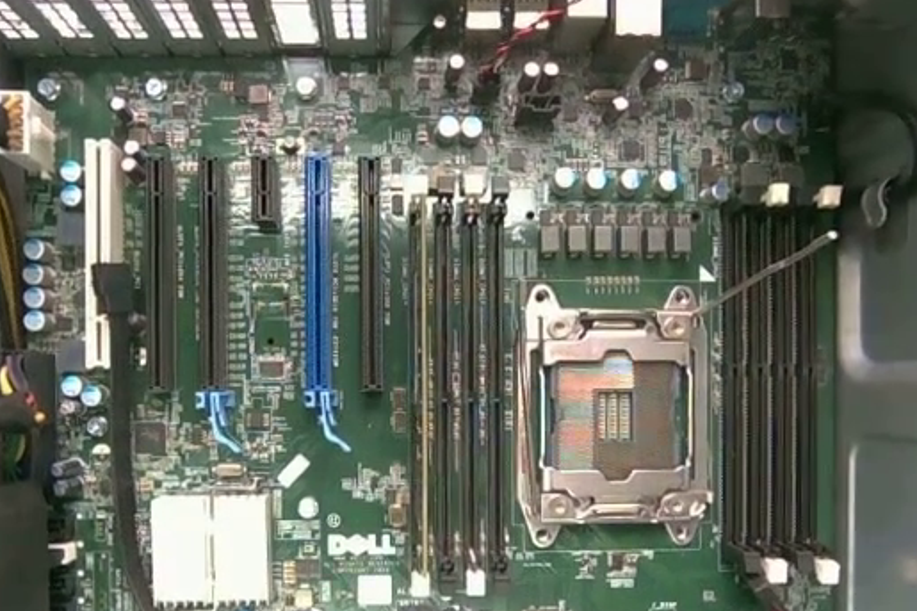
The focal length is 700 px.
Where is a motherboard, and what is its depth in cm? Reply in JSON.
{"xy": [442, 374], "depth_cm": 27.5}
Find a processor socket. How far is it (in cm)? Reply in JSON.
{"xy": [611, 423], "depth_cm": 27.6}
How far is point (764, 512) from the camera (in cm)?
27.7
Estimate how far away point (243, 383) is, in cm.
27.6
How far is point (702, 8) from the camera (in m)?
0.271
